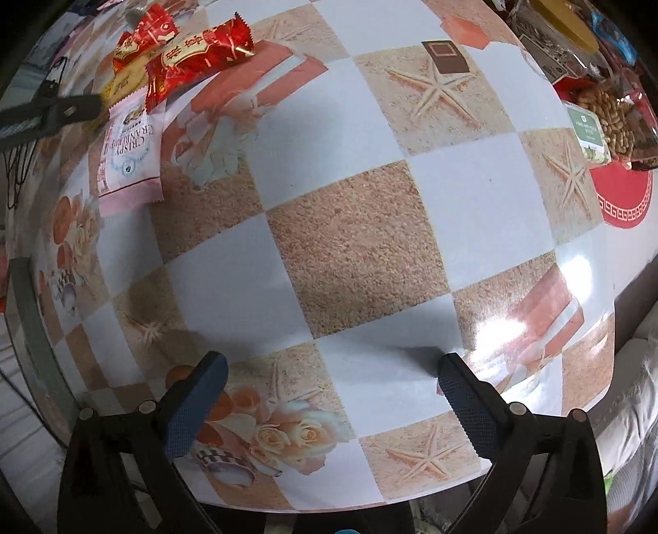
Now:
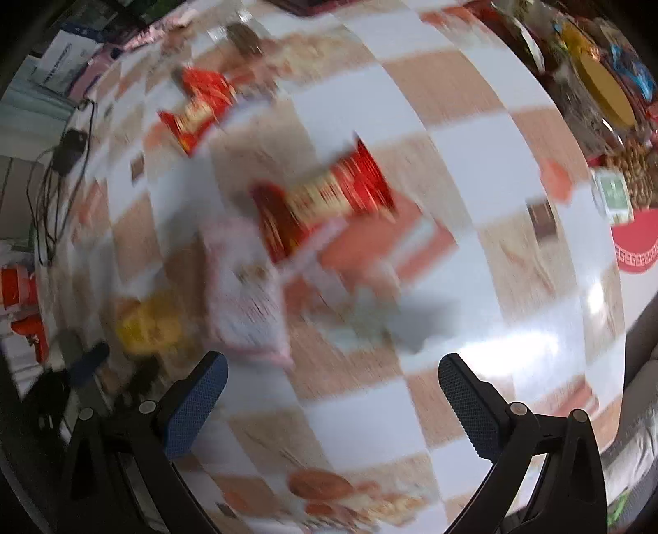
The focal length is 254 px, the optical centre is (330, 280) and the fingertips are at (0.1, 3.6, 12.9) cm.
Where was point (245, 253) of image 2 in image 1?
[135, 107]
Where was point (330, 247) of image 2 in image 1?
[201, 93]
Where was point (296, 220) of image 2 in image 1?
[164, 66]
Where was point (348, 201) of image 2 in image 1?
[209, 45]
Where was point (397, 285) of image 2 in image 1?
[258, 110]
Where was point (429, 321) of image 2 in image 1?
[294, 140]
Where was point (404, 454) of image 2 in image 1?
[283, 345]
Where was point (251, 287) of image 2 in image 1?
[131, 124]
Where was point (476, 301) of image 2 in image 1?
[355, 119]
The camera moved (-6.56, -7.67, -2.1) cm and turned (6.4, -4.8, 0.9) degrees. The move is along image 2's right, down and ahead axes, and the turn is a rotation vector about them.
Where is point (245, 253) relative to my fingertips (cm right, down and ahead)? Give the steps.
In image 1: (135, 107)
Lens distortion: too large to triangulate
Estimated depth ≈ 13.2 cm
Right of the camera ≈ -4.6 cm
Down from the camera ≈ -1.4 cm
Offset = (right, down, depth) − fingertips = (-4.6, -1.4, 13.2) − (0.1, 3.6, 12.9) = (-4.7, -5.0, 0.3) cm
Is that point where the fingertips would close? no
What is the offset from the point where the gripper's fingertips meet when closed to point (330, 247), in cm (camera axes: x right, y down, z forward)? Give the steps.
In image 1: (201, 93)
Lens distortion: too large to triangulate
Estimated depth ≈ 14.2 cm
Right of the camera = (x − centre x) × depth ÷ focal length = (330 − 330) × 14.2 ÷ 254 = 0.0 cm
Down from the camera = (y − centre y) × depth ÷ focal length = (247 − 280) × 14.2 ÷ 254 = -1.8 cm
Offset = (right, down, depth) − fingertips = (0.0, -1.8, 14.2) − (0.1, 3.6, 12.9) = (-0.1, -5.4, 1.3) cm
Is that point where the fingertips would close? no
